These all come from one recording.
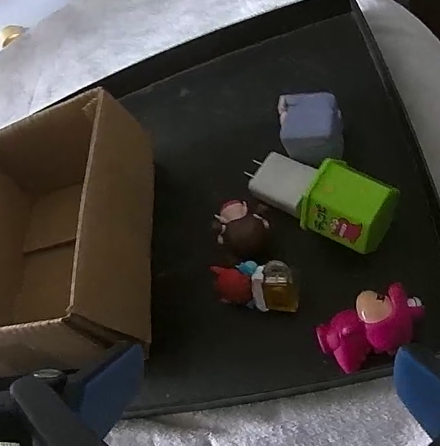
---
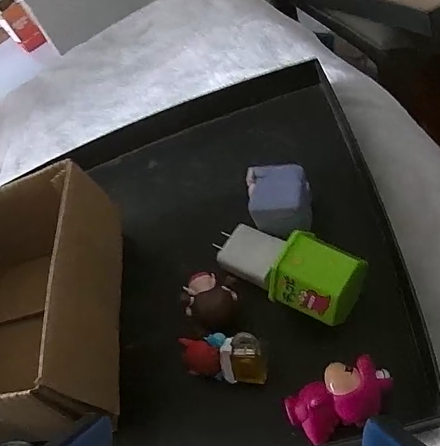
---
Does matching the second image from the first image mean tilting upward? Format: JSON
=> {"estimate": "yes"}
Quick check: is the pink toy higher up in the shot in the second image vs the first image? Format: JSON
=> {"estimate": "no"}
